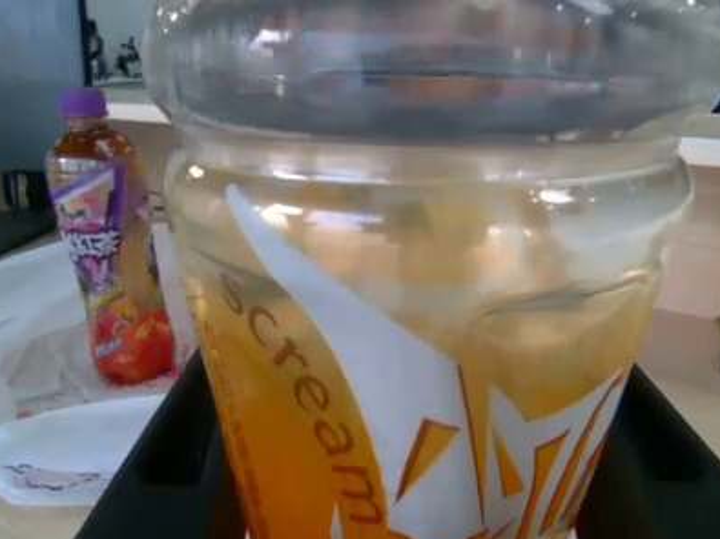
From one end to the other, the bottle at x=95, y=170 is roughly 212mm.
Edge to edge, the bottle at x=95, y=170 spans 58mm.
The bottle at x=95, y=170 sits 393mm from the camera.
